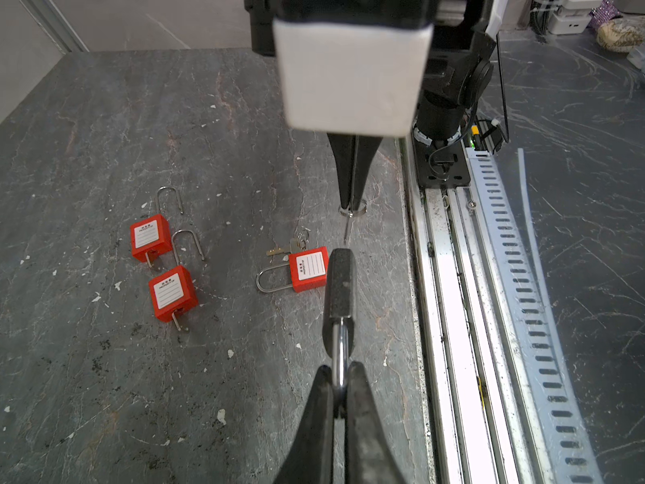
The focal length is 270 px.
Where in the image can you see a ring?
(363, 210)

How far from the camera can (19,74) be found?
56.4cm

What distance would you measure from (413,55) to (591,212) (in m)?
0.426

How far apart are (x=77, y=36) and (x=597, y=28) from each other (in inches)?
44.06

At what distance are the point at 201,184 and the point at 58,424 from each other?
11.14 inches

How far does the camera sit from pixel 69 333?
1.074 feet

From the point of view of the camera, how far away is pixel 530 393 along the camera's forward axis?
0.818 feet

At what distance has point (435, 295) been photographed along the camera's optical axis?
307 mm

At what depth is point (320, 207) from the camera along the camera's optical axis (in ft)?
1.220

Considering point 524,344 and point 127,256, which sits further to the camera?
point 127,256

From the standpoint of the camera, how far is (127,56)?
603 mm

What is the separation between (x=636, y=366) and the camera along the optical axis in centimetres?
24.7

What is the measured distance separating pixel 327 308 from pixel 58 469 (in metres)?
0.341

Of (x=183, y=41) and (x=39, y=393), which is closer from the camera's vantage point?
(x=39, y=393)

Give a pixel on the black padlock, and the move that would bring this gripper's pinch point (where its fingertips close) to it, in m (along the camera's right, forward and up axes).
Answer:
(342, 285), offset (0.001, -0.001, 0.033)

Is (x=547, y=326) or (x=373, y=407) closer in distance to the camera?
(x=373, y=407)

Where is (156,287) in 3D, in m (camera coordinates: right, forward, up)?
(-0.184, 0.319, -0.046)

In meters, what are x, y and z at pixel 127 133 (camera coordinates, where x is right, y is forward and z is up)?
(-0.332, 0.480, 0.174)

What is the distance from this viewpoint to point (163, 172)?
43.0 centimetres
